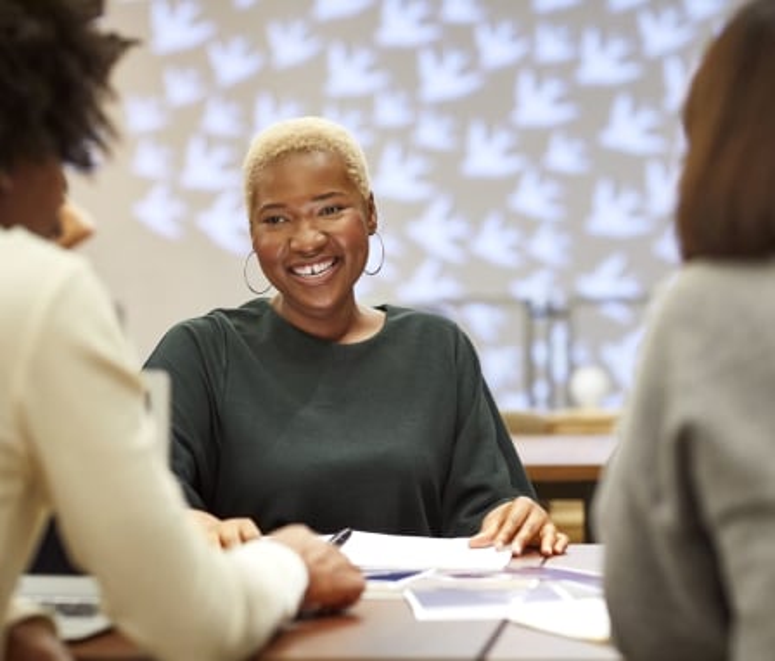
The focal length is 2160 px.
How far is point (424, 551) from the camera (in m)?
2.174
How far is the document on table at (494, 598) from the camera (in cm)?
196.7
